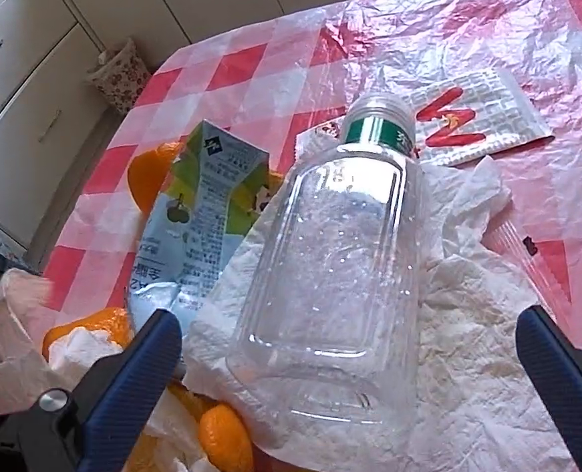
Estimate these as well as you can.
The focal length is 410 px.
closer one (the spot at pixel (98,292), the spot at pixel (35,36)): the spot at pixel (98,292)
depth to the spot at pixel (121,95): 50.8 inches
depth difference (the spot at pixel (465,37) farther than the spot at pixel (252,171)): 1.5 inches
